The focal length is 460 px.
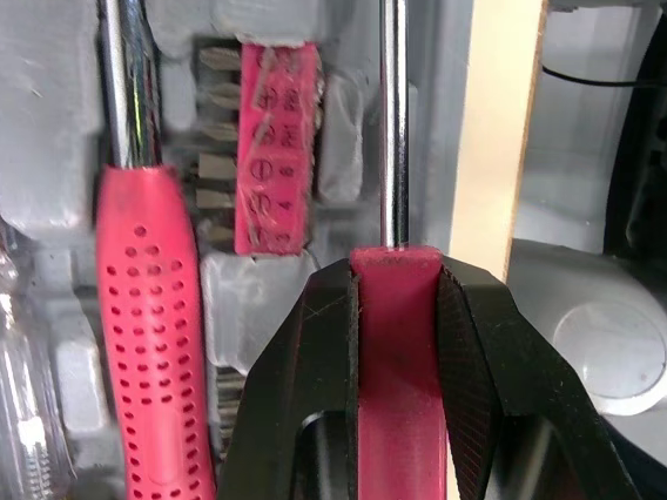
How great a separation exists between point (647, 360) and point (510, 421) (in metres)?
0.234

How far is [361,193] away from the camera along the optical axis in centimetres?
11.7

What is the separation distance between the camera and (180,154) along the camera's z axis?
0.107 meters

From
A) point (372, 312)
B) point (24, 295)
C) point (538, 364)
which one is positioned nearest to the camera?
point (538, 364)

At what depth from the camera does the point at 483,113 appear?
0.434 feet

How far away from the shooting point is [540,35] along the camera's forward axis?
0.131 meters

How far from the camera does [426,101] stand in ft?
0.362

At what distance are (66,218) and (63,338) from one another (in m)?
0.031

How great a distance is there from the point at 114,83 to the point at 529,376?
0.095 metres

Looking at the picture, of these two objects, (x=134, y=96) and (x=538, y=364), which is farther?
(x=134, y=96)

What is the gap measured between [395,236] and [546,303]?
0.652 feet

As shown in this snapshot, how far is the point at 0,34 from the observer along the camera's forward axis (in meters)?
0.089

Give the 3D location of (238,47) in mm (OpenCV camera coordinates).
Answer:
(-20, -44, 99)

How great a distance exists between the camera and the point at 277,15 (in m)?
0.096

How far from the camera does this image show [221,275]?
11.2 cm

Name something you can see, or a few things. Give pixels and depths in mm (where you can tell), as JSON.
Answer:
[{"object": "red bit holder", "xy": [277, 146], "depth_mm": 103}, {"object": "red-handled screwdriver", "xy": [396, 369], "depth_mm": 88}, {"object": "clear-handled screwdriver", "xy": [20, 401]}]

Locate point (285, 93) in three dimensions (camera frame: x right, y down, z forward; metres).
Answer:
(-0.010, -0.034, 0.101)

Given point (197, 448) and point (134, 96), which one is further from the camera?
point (197, 448)
